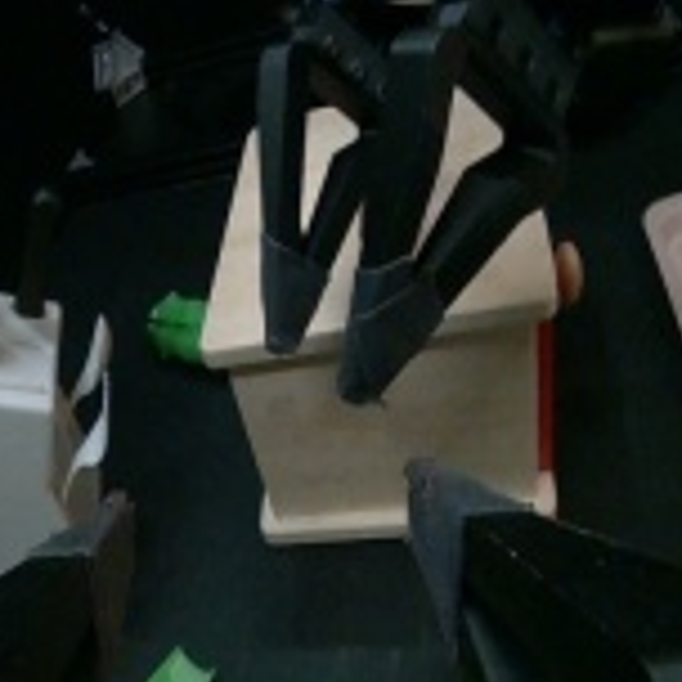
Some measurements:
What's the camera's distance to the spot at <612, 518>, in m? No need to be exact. I'd estimate 0.37 m.
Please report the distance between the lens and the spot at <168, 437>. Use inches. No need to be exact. Estimated at 18 in.
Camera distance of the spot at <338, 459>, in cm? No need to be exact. Roughly 37 cm from the viewpoint.
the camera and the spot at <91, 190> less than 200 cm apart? Yes
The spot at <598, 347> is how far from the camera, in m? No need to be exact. The camera is 0.43 m from the spot at <598, 347>.
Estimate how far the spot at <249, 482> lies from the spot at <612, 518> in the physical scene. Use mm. They're about 202 mm apart.
